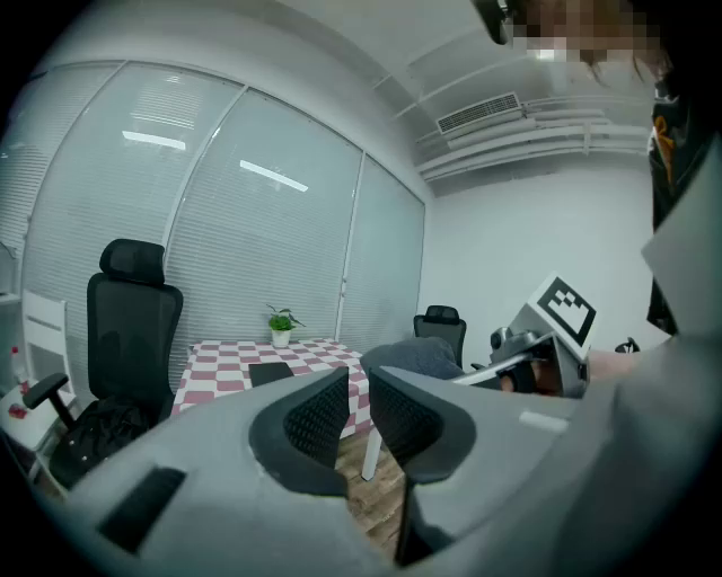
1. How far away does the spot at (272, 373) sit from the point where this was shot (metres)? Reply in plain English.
Depth: 0.53 m.
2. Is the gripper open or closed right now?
Partly open
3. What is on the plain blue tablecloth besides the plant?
The tablecloth is actually checkered; a dark flat object is on it
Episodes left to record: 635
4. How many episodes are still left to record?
635 episodes
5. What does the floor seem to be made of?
Wood or wood-look planks
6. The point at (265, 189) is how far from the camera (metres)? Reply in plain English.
Its depth is about 0.86 m.
